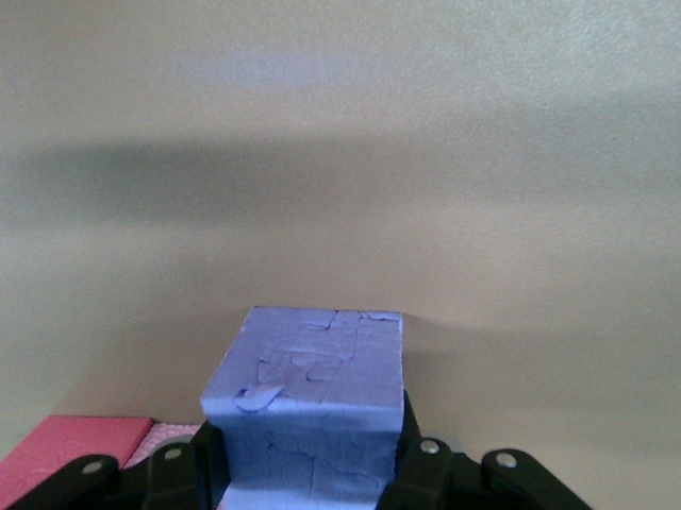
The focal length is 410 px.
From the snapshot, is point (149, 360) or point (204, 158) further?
point (149, 360)

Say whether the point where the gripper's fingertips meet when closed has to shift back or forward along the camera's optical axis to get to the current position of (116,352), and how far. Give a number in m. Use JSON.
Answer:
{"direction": "forward", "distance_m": 0.026}

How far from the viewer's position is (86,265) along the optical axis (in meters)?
0.174

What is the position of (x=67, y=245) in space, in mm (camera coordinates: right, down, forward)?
(-116, -5, 172)

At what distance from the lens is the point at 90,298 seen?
18.0 cm

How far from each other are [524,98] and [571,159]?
1.04 inches

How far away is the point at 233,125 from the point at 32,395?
0.177m

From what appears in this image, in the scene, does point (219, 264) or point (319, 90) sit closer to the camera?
point (319, 90)

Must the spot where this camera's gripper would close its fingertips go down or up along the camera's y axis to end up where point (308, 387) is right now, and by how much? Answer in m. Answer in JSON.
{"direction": "up", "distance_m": 0.019}

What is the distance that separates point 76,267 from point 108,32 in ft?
0.312

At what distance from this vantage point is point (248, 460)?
0.129 metres

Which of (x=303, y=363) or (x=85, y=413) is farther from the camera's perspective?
(x=85, y=413)

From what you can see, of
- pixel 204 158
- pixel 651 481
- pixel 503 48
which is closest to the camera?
pixel 503 48

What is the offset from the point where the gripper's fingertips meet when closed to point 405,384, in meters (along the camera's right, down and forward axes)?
(0.038, -0.005, 0.013)

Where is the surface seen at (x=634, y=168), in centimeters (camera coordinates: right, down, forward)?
(9.6, -2.9, 13.5)

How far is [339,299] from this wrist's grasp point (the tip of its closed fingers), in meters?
0.044

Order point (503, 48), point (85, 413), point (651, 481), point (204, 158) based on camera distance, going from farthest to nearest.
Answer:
1. point (85, 413)
2. point (651, 481)
3. point (204, 158)
4. point (503, 48)

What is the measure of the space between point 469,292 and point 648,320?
0.221ft

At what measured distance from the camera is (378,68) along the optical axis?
0.133 m

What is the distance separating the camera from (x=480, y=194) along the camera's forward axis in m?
0.144

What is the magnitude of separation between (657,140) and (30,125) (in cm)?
22.0

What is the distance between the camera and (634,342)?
0.157 metres

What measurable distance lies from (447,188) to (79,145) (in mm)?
138

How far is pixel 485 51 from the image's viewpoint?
0.418 ft

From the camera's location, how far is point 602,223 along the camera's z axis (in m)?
0.142

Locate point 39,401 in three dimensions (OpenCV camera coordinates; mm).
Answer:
(-154, 74, 207)

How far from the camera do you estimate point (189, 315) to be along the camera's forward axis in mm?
177
